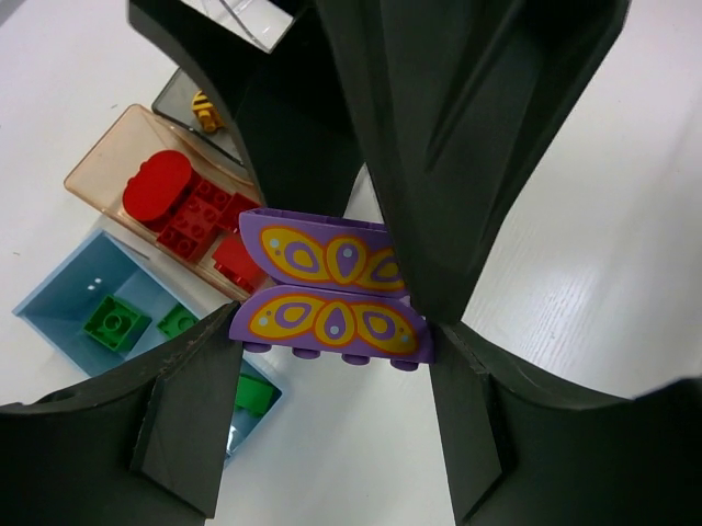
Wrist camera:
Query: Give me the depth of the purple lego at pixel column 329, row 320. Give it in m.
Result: Approx. 0.127 meters.
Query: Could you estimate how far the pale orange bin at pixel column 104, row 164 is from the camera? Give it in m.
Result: Approx. 0.319 meters.
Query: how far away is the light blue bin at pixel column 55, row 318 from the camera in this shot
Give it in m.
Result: Approx. 0.296 meters.
